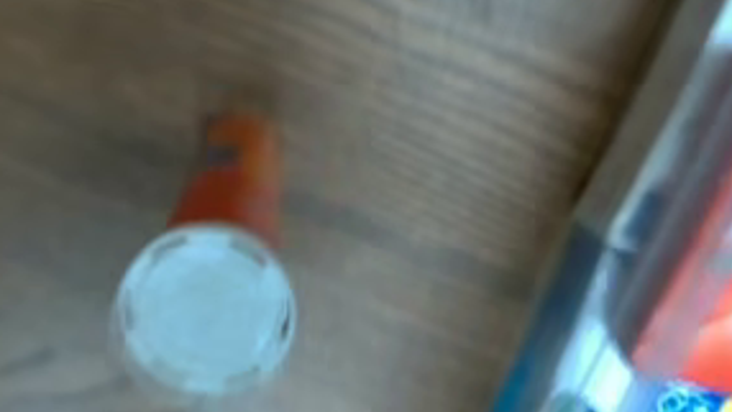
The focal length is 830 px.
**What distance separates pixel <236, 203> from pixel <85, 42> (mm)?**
About 119 mm, straight-line.

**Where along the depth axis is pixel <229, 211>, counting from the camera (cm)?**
Roughly 17.4 cm.

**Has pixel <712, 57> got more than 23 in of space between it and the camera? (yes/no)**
No

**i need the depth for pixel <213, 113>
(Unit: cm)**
I'd say 27.6 cm.

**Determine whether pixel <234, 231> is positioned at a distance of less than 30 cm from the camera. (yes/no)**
Yes

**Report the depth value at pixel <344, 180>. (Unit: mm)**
Roughly 287 mm from the viewpoint.

